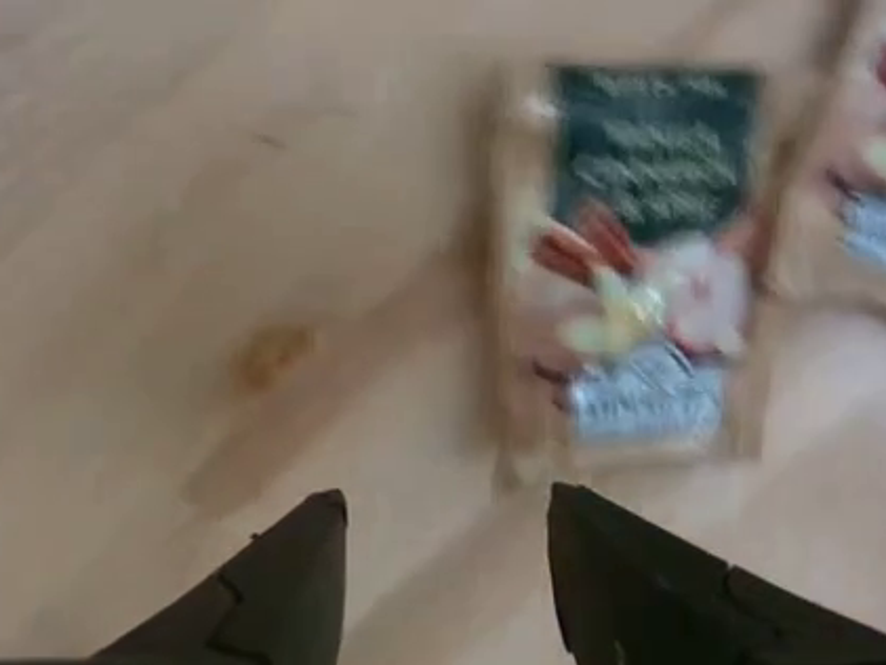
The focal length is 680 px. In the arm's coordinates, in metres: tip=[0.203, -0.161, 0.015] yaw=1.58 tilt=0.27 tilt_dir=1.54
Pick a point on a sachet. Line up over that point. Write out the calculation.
Sachet: at (638, 274)
Going straight down, the gripper lands at: (392, 437)
Offset right in the picture ≈ 0.050 m
Offset up in the picture ≈ 0.030 m
Picture right, in the arm's axes = (cos(yaw), sin(yaw)) = (cos(1.58), sin(1.58)) = (-0.009, 1.000)
Picture up, in the arm's axes = (-sin(yaw), cos(yaw)) = (-1.000, -0.009)
Move = offset right × picture right + offset up × picture up = 0.050 × (-0.009, 1.000) + 0.030 × (-1.000, -0.009) = (-0.030, 0.050) m
Target = tip + move = (0.203, -0.161) + (-0.030, 0.050) = (0.173, -0.111) m
Length of the move = √((-0.030)² + 0.050²) = 0.058 m
Already lined up (within 0.02 m)? 0.058 ≥ 0.02, so no
